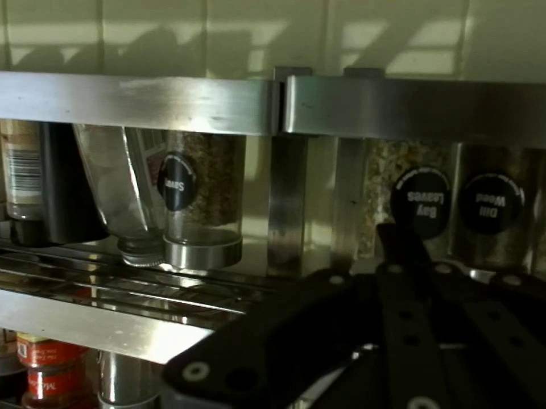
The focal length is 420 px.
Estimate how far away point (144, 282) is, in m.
0.288
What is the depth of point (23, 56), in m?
0.315
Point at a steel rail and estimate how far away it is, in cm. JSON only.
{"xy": [166, 105], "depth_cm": 19.7}
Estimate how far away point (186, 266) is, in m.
0.220
